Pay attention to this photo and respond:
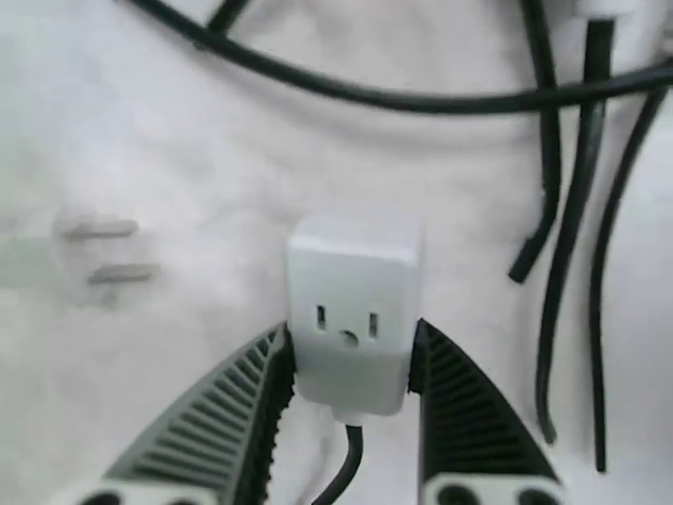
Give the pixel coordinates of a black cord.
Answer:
[346,472]

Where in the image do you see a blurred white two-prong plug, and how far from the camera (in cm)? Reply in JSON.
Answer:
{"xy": [111, 276], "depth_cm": 12.3}

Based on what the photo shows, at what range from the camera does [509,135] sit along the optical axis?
11.1 centimetres

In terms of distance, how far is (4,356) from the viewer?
0.14 metres

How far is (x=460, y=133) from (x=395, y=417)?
0.297 feet

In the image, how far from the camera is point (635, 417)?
5.97 inches

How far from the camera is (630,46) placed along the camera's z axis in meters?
0.10

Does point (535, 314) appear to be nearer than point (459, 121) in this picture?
No

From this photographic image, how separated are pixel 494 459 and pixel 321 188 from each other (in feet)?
0.23

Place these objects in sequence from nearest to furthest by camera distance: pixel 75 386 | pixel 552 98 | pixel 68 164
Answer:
1. pixel 552 98
2. pixel 68 164
3. pixel 75 386

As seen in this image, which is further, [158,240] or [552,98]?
[158,240]

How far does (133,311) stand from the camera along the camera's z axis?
0.438ft

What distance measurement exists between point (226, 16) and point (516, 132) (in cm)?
6.9

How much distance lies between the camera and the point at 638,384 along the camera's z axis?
0.15 meters

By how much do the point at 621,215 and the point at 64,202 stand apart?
140mm

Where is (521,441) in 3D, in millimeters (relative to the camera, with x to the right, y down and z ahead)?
(32, 33, 84)

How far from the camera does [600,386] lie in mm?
143

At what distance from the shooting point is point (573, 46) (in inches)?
4.04

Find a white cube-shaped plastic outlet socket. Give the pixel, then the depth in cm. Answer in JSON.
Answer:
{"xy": [352, 262], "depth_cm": 9.9}

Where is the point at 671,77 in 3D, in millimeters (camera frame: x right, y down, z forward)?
(67, -35, 95)
